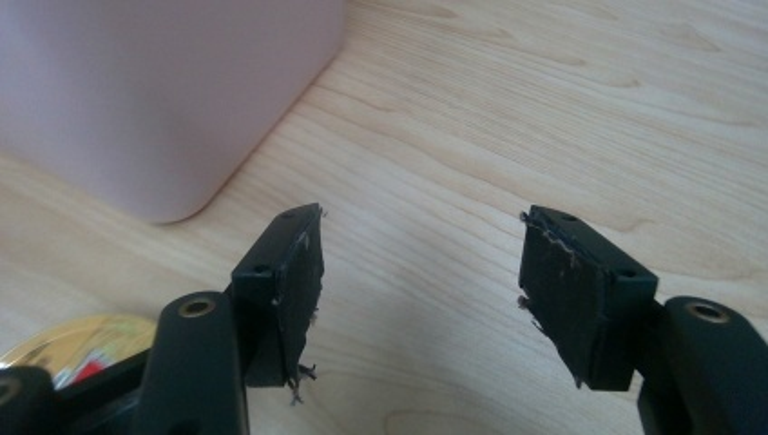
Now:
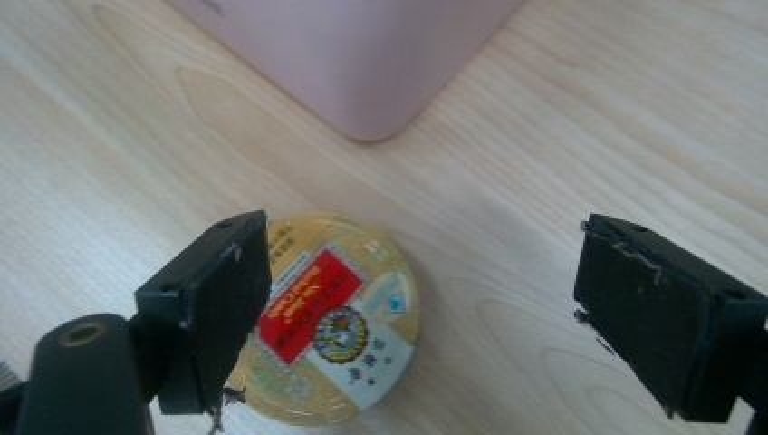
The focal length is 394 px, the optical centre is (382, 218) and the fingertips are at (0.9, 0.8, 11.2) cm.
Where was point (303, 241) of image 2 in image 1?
[64, 355]
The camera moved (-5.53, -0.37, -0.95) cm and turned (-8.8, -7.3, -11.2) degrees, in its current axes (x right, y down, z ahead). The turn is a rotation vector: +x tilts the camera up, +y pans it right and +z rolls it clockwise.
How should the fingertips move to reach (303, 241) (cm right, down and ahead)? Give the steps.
Same point in image 1: (64, 355)
Lens distortion: small
With the camera's turn undone = (64, 355) rotated by (8.8, 7.3, 11.2) degrees = (134, 230)
Shift in x = 134 - 303 = -169 px
Pixels from centre = 134 - 382 = -248 px
Depth = (focal length * move right - pixels from centre * move ahead) / shift = (394 * (-5.53) - (-248) * (-0.95)) / (-169) = (-2178.82 - 235.6) / (-169) = -2414.42 / (-169) = 14.3 cm
Right of the camera = (x - centre x) * depth / focal length = (303 - 382) * 14.3 / 394 = -2.9 cm
Down from the camera = (y - centre y) * depth / focal length = (241 - 218) * 14.3 / 394 = 0.8 cm
Offset = (right, down, depth) - fingertips = (-2.9, 0.8, 14.3) - (0.9, 0.8, 11.2) = (-3.8, 0.0, 3.1) cm
Between the fingers? no
